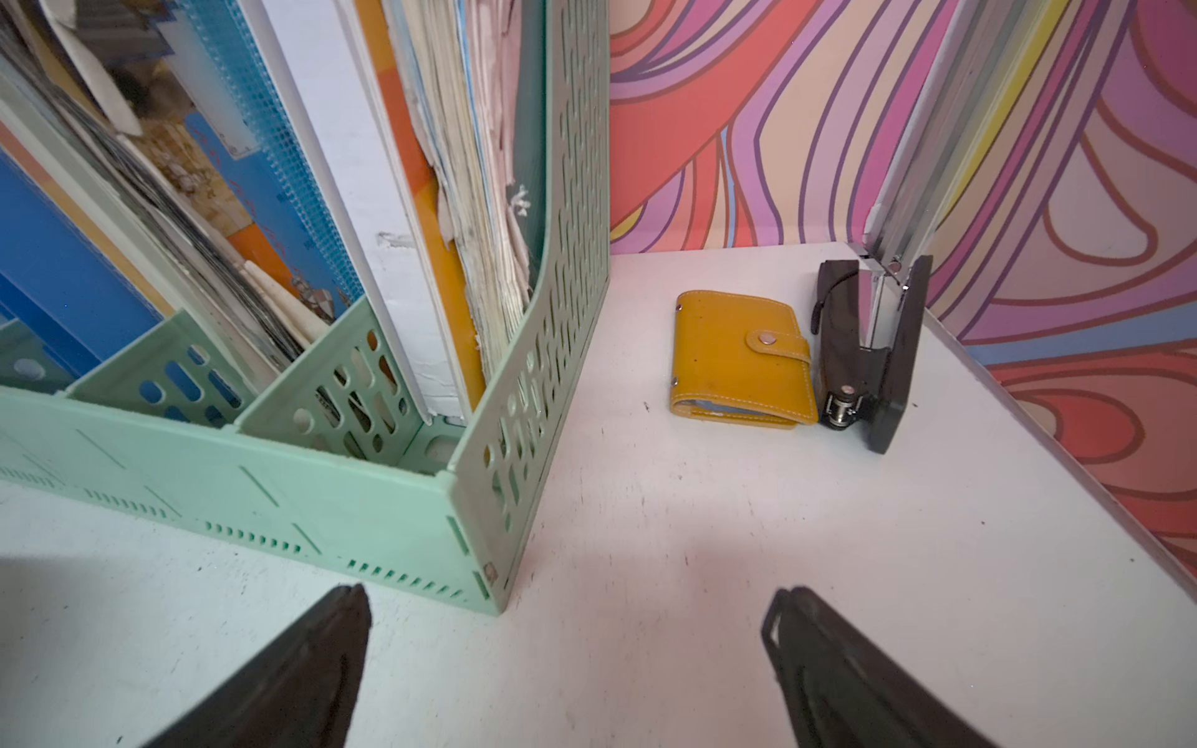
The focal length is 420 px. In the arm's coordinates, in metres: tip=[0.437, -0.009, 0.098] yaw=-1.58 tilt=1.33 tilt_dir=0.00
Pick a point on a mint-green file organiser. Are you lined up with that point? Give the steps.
Mint-green file organiser: at (325, 518)
Spot straight below the gripper: (588, 720)
Offset right in the image ~ -0.099 m
Offset up in the image ~ 0.047 m
Image right, in the arm's axes = (cos(yaw), sin(yaw)) = (cos(-1.58), sin(-1.58)) = (-0.009, -1.000)
Image up, in the arm's axes = (-sin(yaw), cos(yaw)) = (1.000, -0.009)
Move = offset right * image right + offset up * image up = -0.099 * (-0.009, -1.000) + 0.047 * (1.000, -0.009) = (0.048, 0.099) m
Target = tip + move = (0.437, -0.009) + (0.048, 0.099) = (0.485, 0.090) m
Length of the move = sqrt(0.048**2 + 0.099**2) = 0.110 m
Lined up (within 0.02 m)? 0.110 >= 0.02, so no
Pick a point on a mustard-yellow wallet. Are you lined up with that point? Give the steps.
Mustard-yellow wallet: at (740, 358)
Spot straight below the gripper: (588, 720)
Offset right in the image ~ 0.098 m
Offset up in the image ~ 0.171 m
Image right, in the arm's axes = (cos(yaw), sin(yaw)) = (cos(-1.58), sin(-1.58)) = (-0.009, -1.000)
Image up, in the arm's axes = (-sin(yaw), cos(yaw)) = (1.000, -0.009)
Move = offset right * image right + offset up * image up = 0.098 * (-0.009, -1.000) + 0.171 * (1.000, -0.009) = (0.170, -0.100) m
Target = tip + move = (0.437, -0.009) + (0.170, -0.100) = (0.607, -0.109) m
Length of the move = sqrt(0.170**2 + (-0.100)**2) = 0.197 m
Lined up (within 0.02 m)? 0.197 >= 0.02, so no
